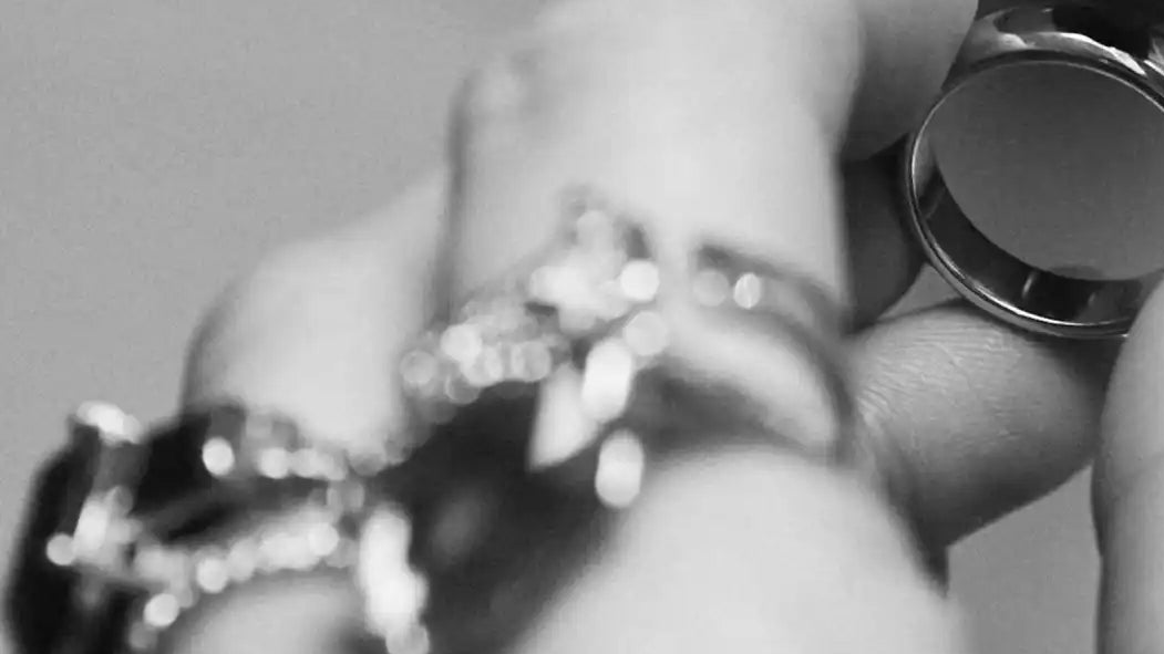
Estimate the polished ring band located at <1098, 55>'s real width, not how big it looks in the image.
Approx. 2.0 cm
